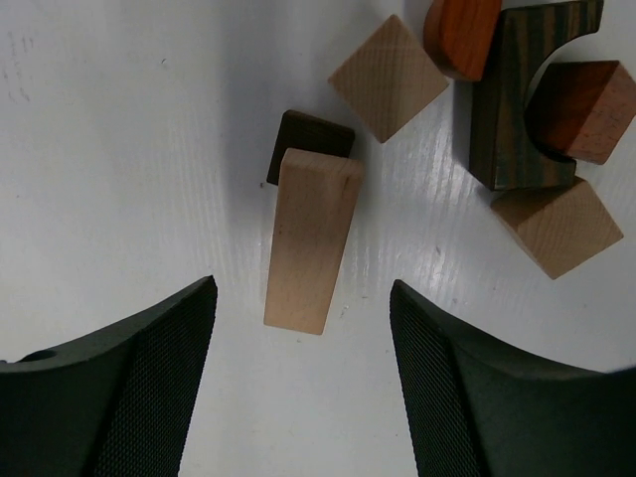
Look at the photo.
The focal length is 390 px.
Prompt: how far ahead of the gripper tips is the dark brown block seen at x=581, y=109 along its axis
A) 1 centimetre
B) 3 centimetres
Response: B)

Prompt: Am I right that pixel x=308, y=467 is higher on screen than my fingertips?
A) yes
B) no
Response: B)

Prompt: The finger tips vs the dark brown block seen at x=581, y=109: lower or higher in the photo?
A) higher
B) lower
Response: B)

